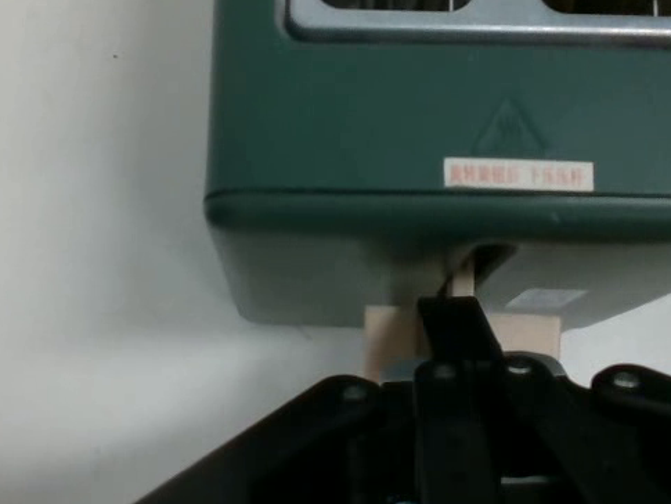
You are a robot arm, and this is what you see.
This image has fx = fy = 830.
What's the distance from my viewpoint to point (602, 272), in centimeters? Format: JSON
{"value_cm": 20.6}

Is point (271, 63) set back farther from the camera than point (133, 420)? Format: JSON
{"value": false}

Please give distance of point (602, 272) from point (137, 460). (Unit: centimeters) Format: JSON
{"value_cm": 18.5}

